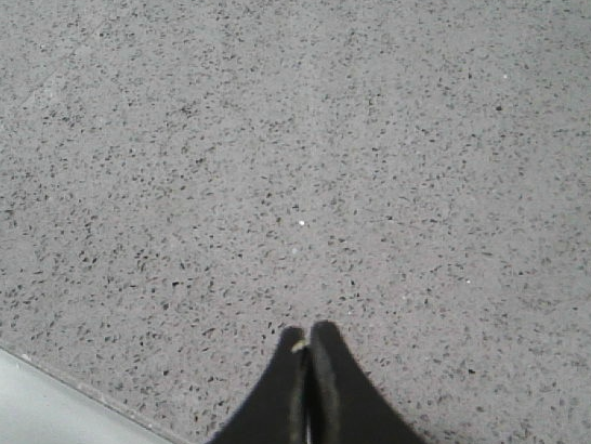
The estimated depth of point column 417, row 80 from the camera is 11.8 inches.
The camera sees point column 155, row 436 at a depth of 8.3 inches.
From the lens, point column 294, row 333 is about 4.3 inches away.
